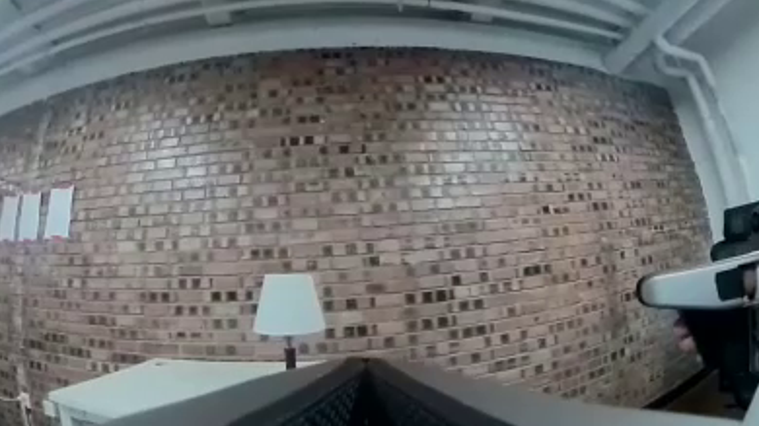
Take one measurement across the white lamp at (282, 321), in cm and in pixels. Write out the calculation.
Actual span ≈ 19.5 cm
Edges: (255, 321), (324, 321)
Apparent span = 324 - 255 = 69 px
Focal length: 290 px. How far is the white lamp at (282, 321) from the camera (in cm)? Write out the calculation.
Depth = focal length · actual span / apparent span = 290 · 19.5 / 69 = 82.0 cm
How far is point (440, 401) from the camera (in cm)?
7.2
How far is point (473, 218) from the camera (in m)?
1.372
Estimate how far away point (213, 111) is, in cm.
143.5
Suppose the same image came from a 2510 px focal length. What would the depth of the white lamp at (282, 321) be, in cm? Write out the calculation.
Depth = focal length · actual span / apparent span = 2510 · 19.5 / 69 = 709.3 cm
